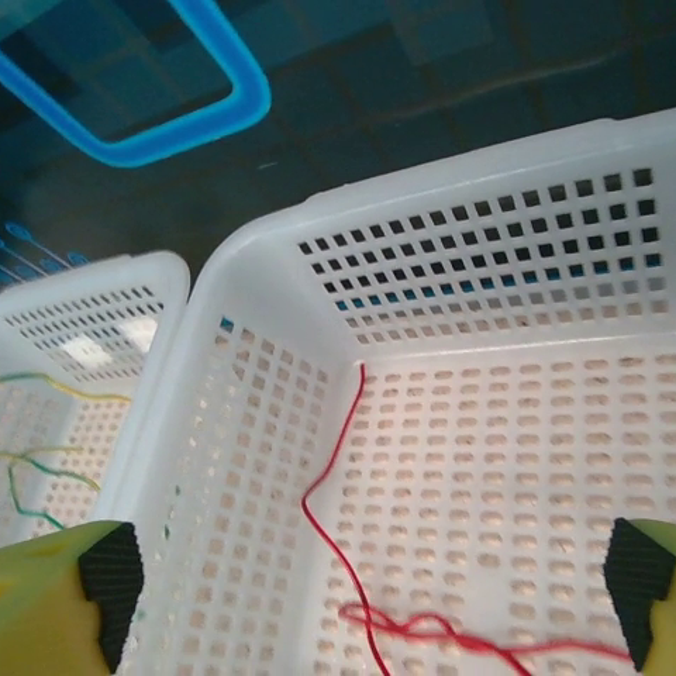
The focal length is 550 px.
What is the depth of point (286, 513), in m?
0.289
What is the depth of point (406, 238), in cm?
26.0
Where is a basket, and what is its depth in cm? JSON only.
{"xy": [551, 299], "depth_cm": 26.5}
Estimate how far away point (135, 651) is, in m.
0.220
